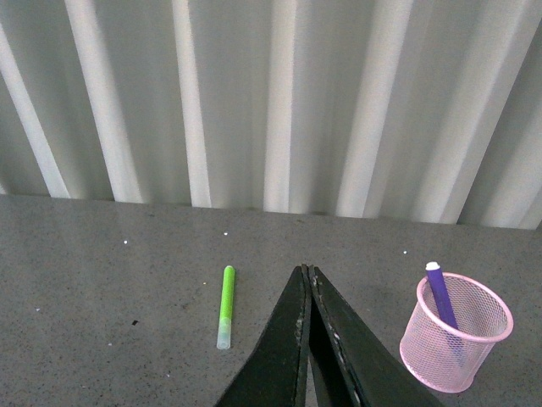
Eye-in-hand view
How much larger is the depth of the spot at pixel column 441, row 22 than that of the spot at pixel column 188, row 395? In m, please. roughly 0.146 m
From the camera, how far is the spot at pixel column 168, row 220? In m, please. roughly 0.627 m
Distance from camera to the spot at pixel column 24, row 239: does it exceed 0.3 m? yes
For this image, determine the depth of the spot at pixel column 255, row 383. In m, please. roughly 0.058 m
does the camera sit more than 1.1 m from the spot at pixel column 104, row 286 no
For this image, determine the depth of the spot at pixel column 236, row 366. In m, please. roughly 0.379 m
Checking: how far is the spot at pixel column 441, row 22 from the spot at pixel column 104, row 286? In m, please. roughly 0.621 m
